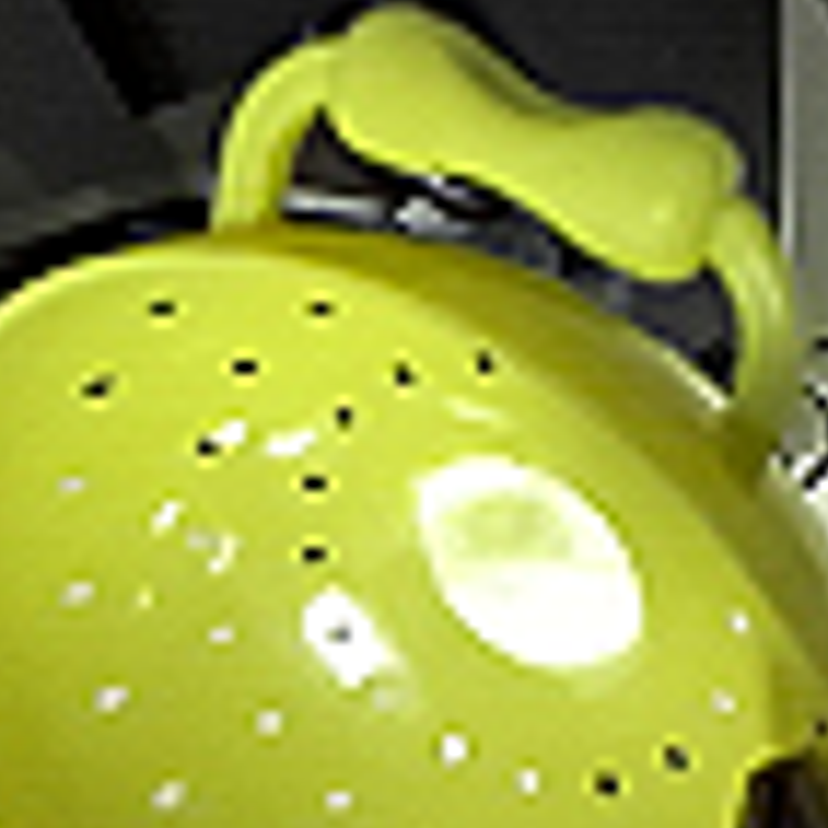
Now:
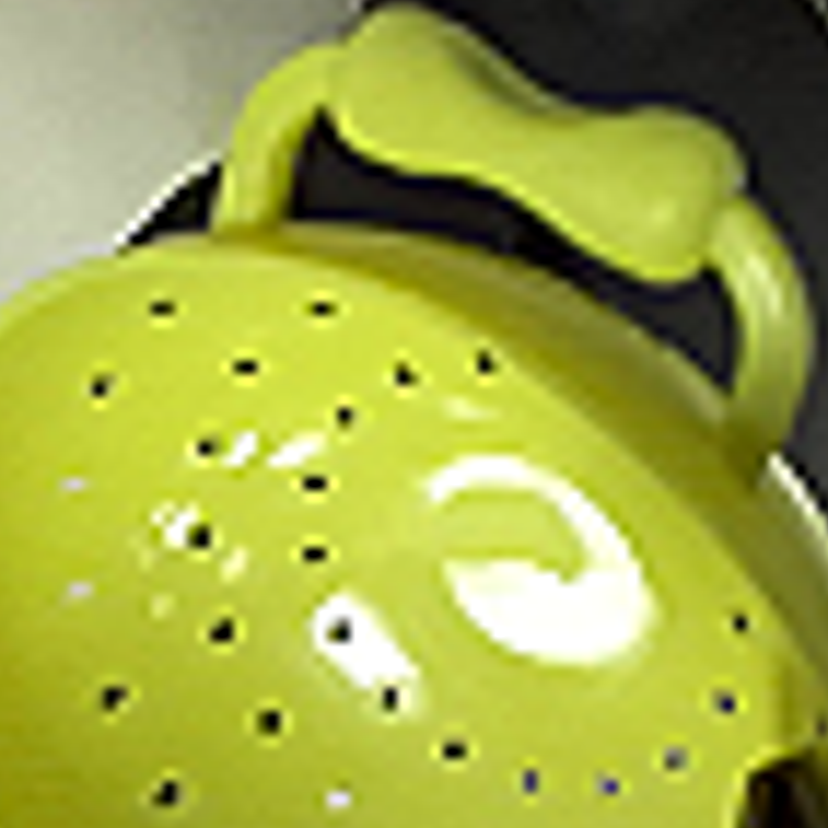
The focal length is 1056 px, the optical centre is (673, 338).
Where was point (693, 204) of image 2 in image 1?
moved
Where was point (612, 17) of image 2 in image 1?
out of view
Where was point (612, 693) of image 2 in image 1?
moved
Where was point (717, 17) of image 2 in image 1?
out of view
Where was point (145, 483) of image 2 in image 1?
moved
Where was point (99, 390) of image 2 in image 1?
moved
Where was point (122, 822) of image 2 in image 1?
moved
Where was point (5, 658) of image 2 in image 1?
moved
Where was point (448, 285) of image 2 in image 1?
moved
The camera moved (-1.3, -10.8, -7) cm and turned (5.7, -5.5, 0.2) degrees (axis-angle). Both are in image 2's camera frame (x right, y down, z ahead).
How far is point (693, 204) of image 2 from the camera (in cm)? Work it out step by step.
Match in image 1: it moved, so can't triangulate
Depth by eye ≈ 15.0 cm
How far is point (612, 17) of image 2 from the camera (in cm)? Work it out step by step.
Match in image 1: out of view, so can't triangulate
Depth by eye ≈ 58.0 cm
